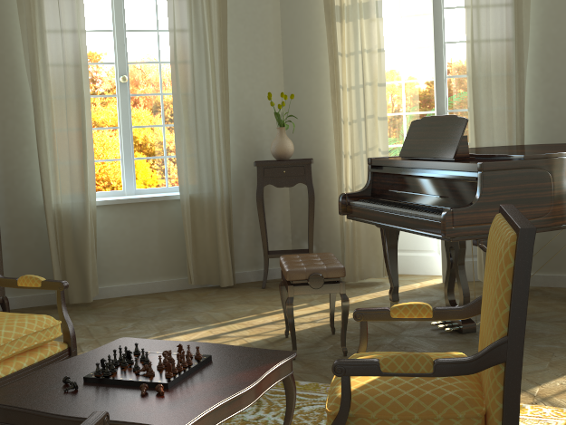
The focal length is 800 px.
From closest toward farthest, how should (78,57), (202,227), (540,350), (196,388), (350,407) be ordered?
1. (350,407)
2. (196,388)
3. (540,350)
4. (78,57)
5. (202,227)

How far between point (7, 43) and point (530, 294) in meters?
4.71

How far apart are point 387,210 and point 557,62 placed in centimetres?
222

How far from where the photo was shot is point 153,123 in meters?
7.38

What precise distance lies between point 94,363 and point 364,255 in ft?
13.6

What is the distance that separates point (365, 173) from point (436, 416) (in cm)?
467

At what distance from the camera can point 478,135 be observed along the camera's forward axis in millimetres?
6445

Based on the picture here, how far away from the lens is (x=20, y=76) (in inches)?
262

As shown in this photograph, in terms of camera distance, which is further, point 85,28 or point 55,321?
point 85,28

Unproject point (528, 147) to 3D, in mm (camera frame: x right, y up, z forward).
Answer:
(1753, 466, 5715)

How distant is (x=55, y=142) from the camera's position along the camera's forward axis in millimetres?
6692

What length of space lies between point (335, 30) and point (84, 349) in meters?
3.47

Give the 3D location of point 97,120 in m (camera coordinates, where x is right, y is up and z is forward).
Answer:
(-1.67, 0.82, 7.21)

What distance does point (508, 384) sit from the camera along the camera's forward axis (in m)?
2.37

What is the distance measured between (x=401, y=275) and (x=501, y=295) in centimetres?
502

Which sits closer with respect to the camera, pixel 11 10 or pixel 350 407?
pixel 350 407

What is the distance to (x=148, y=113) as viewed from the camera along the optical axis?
7357 millimetres

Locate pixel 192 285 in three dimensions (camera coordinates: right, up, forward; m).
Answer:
(-0.82, -0.66, 7.28)

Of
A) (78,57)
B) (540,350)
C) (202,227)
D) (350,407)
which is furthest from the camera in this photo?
(202,227)

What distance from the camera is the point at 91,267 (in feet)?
22.0

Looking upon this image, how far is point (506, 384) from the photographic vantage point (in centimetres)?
237

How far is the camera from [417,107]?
7.24m

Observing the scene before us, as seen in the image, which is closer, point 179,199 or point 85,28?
point 85,28
